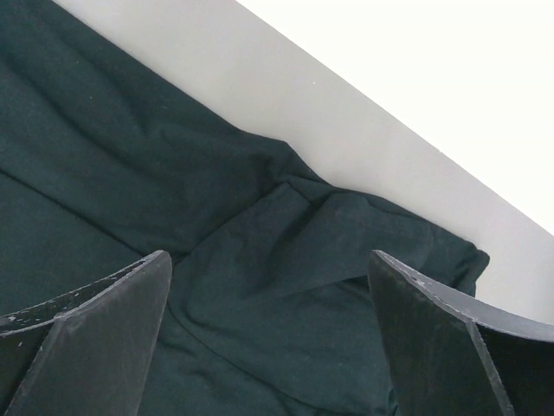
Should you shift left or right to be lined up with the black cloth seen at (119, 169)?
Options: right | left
left

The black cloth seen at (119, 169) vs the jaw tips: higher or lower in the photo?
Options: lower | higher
higher

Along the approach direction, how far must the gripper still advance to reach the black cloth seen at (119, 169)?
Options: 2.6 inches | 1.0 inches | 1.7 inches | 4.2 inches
4.2 inches

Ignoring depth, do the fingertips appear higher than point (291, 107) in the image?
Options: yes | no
no

